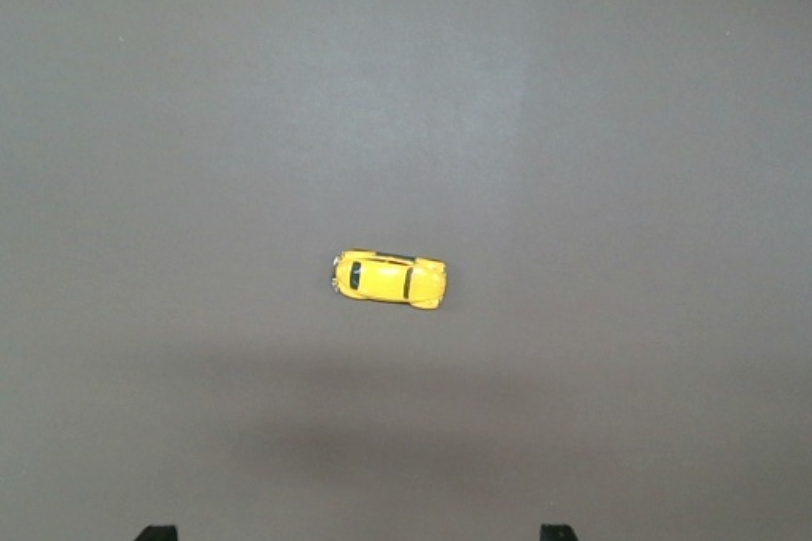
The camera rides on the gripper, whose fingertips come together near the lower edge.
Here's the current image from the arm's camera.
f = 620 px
How far would my fingertips travel in a straight line to get to the car at pixel 390,277? -> about 419 mm
